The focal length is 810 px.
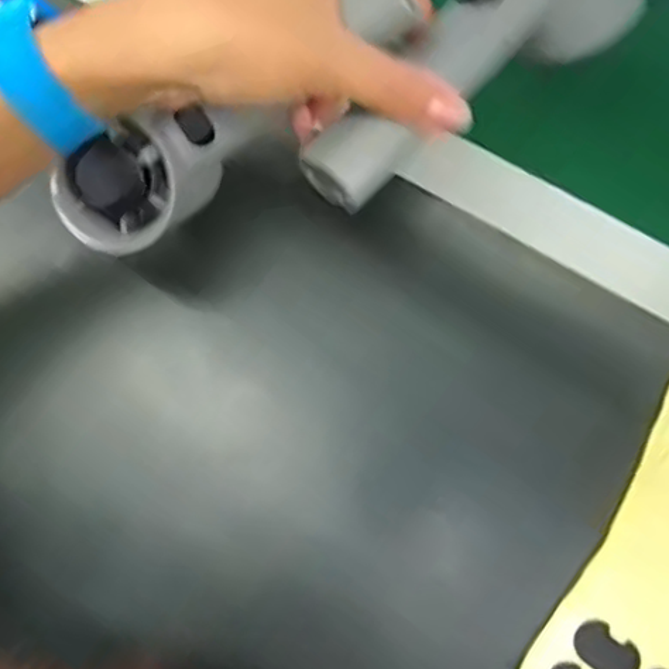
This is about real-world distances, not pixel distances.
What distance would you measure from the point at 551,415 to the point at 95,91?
29.9 centimetres

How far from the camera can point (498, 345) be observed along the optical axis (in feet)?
1.52

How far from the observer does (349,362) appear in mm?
477

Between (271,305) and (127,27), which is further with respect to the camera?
(271,305)

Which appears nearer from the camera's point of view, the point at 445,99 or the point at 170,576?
the point at 445,99

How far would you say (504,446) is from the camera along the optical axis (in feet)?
1.50

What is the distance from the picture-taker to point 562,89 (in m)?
0.46

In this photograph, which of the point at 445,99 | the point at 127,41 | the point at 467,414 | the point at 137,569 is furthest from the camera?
the point at 467,414

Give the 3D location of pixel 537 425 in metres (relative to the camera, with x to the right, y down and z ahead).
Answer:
(0.109, 0.049, 0.452)

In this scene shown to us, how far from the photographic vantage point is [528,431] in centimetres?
45.3

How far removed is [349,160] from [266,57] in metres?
0.05

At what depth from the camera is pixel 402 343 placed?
18.66 inches

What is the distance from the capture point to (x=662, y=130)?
45.1 centimetres

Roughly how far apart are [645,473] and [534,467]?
7.8 cm

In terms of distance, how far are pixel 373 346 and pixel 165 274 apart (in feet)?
0.41

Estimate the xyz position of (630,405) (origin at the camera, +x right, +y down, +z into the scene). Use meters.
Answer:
(0.151, 0.036, 0.429)

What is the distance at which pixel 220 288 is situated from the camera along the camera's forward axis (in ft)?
1.52

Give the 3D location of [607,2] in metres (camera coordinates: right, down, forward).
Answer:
(0.102, -0.125, 0.305)

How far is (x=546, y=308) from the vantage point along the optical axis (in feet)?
1.48

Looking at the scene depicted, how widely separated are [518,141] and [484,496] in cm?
20.3

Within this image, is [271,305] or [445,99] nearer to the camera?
[445,99]

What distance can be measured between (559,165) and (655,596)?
0.23 meters

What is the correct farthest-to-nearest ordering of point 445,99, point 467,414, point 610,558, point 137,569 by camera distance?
point 467,414
point 137,569
point 610,558
point 445,99
